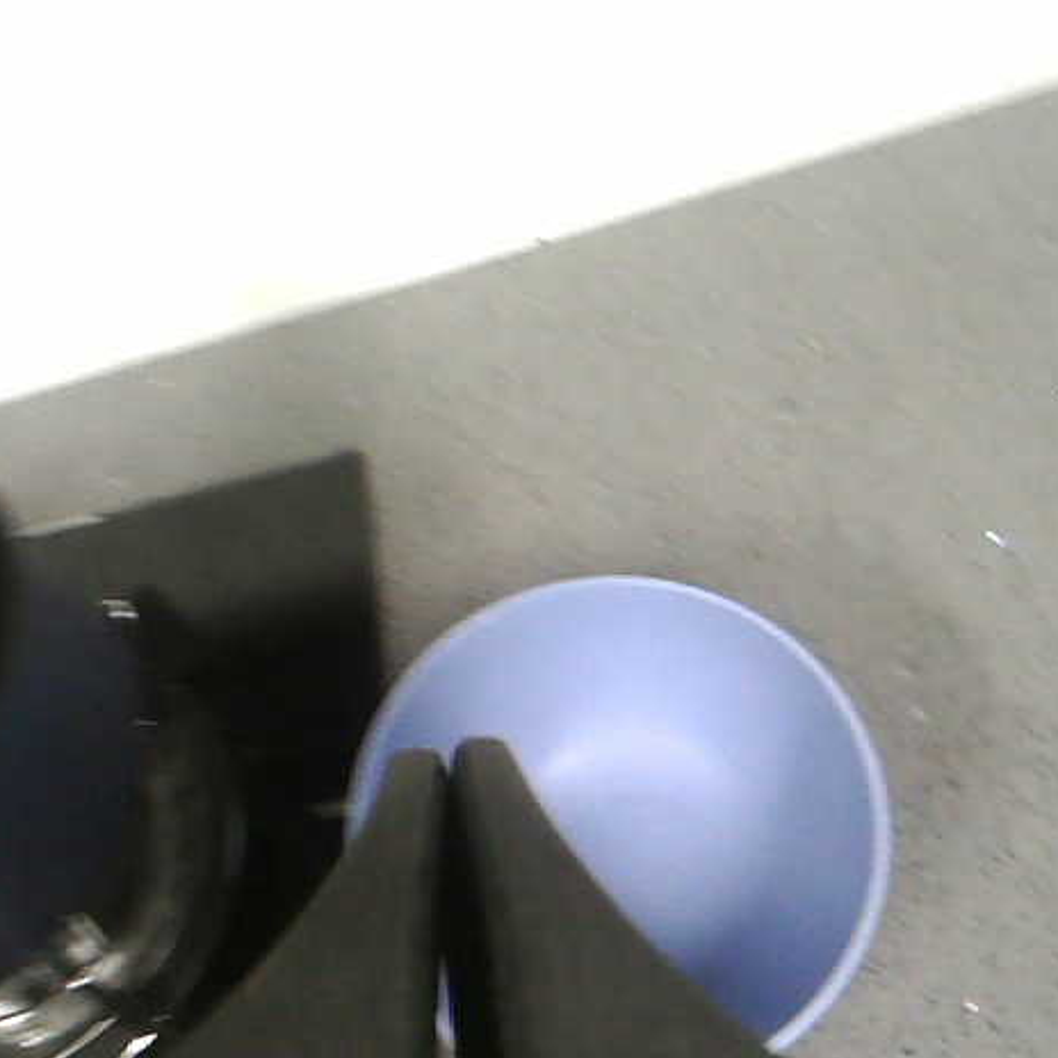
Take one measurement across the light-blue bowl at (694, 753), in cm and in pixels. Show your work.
Actual size ≈ 14.9 cm
Opposite edges: (422, 654), (886, 894)
Size in the image = sqrt((886 - 422)^2 + (894 - 654)^2) = 522 px
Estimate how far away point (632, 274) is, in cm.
53.2
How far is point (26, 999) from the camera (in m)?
0.381
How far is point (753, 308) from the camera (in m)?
0.501
